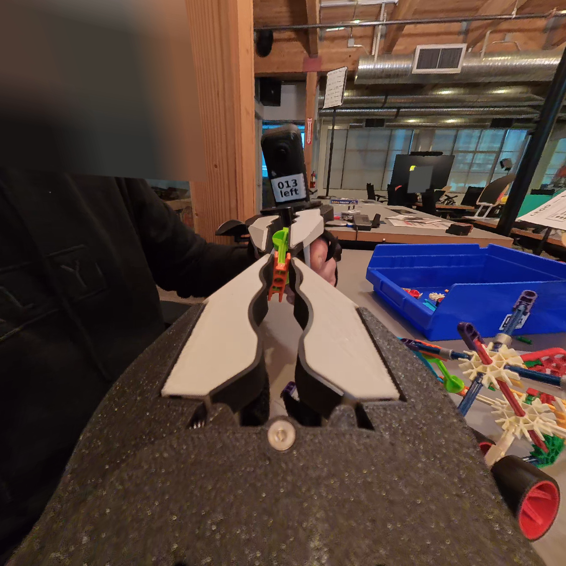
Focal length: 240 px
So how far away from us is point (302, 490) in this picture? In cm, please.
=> around 4.4 centimeters
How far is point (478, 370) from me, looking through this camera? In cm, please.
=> around 17.9 centimeters
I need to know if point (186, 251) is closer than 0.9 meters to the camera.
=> yes
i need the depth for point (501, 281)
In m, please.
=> around 0.513 meters
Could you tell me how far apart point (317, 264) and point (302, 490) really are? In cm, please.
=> around 18.6 centimeters
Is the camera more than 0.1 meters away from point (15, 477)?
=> yes
